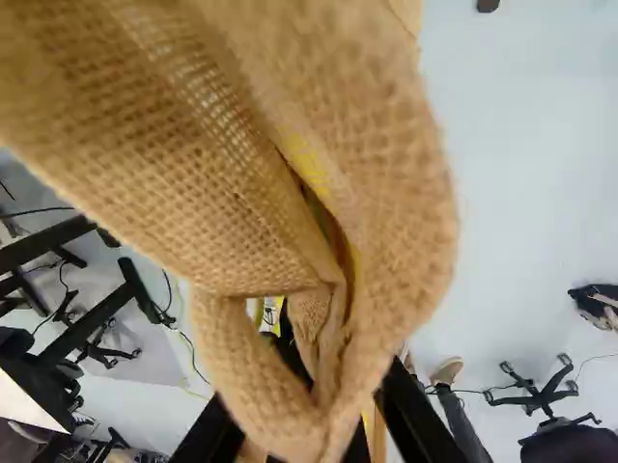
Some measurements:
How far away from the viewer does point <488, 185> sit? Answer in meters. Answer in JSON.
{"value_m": 1.094}
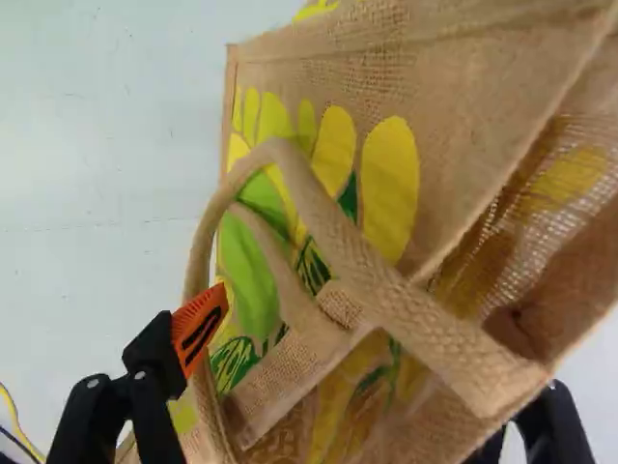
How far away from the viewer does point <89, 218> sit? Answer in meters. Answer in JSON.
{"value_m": 0.354}
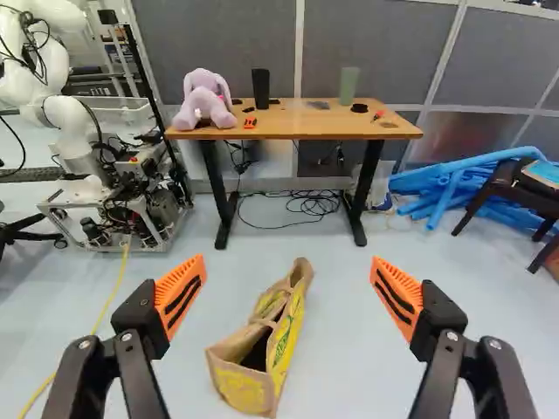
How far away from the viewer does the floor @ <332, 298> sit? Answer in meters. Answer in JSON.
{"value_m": 1.047}
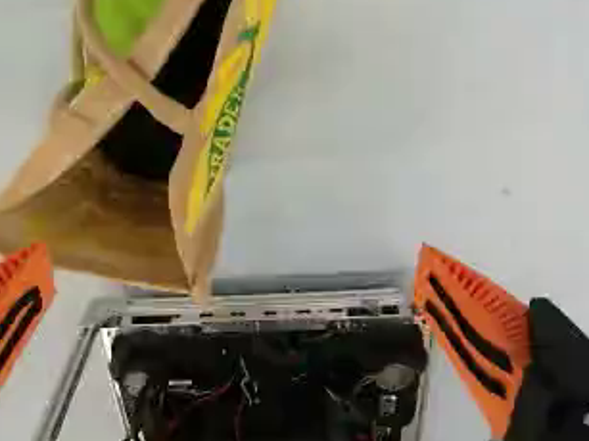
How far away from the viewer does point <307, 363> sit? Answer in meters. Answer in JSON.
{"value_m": 0.723}
